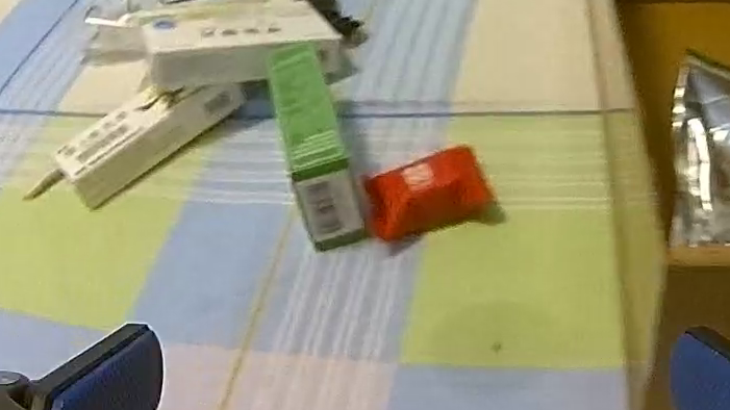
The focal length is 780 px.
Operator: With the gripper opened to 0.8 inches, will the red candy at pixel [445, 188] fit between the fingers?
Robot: No
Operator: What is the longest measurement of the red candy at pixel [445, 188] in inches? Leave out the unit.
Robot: 2.4
